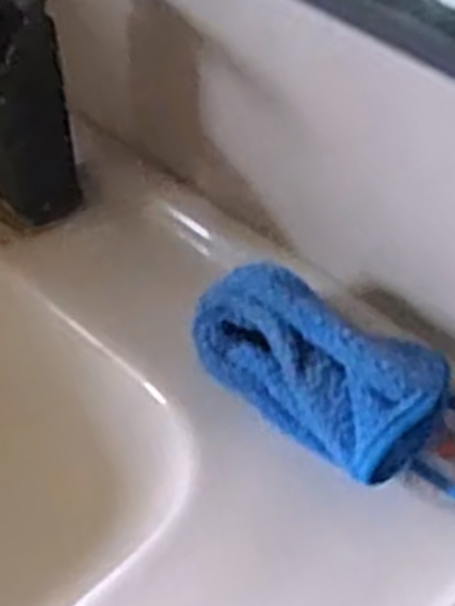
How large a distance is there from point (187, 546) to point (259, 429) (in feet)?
0.30

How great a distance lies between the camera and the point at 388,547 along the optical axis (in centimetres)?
58.1

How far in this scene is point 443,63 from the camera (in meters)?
0.40

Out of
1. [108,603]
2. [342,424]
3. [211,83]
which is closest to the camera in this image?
[108,603]

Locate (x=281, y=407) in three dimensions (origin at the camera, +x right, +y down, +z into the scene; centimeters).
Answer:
(3.0, 5.9, 63.2)

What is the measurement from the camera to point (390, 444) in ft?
1.96

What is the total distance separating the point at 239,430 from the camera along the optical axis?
2.097 feet

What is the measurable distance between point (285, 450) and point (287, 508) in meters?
0.04

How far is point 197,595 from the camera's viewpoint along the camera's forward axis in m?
0.55

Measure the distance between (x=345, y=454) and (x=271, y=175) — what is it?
193 millimetres

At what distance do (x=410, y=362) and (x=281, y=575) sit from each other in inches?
5.51

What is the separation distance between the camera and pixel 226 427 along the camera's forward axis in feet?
2.11

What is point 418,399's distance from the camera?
604 mm

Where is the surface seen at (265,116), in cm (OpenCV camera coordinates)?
(2.3, -11.3, 69.6)

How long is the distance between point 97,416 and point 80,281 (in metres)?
0.09

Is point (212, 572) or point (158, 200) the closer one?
point (212, 572)

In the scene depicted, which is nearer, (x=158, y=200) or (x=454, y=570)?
(x=454, y=570)

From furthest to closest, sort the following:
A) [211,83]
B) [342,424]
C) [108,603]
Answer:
1. [211,83]
2. [342,424]
3. [108,603]

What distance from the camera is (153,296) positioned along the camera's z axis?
0.70 metres

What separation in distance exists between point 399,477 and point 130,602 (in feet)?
0.53

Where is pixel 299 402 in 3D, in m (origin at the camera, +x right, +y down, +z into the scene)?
(0.040, 0.056, 0.626)

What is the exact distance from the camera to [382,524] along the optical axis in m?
0.59
